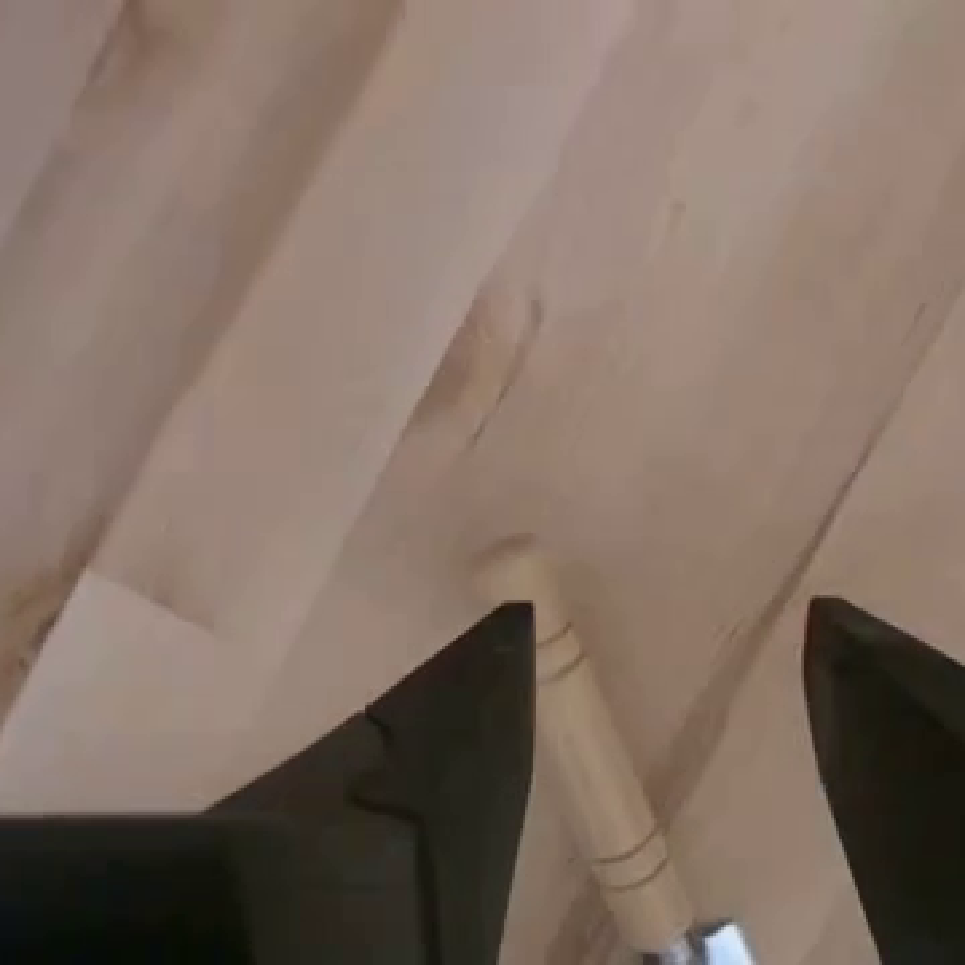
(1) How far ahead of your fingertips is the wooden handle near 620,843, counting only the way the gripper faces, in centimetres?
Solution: around 5.1 cm
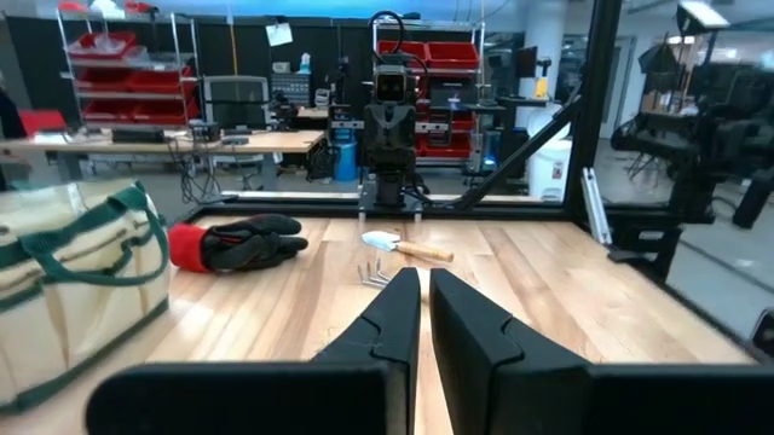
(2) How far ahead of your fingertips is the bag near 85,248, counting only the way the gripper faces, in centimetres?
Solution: around 19.8 cm
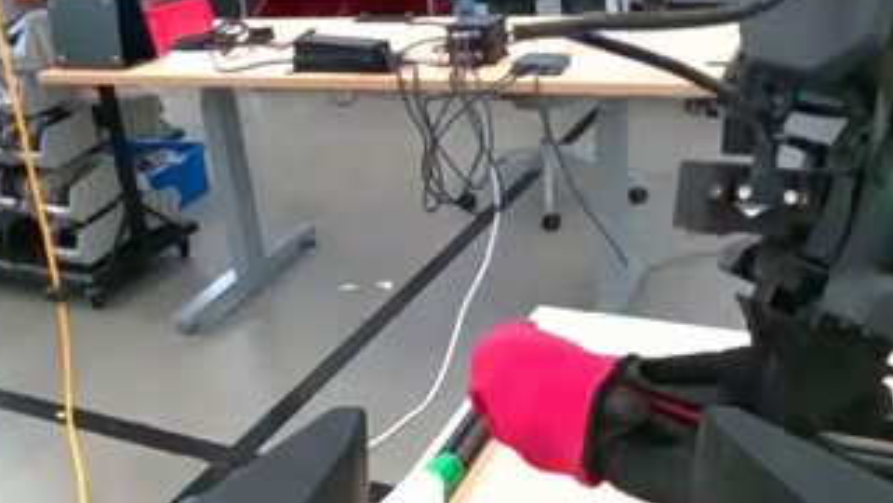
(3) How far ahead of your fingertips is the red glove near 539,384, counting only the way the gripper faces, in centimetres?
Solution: around 28.4 cm
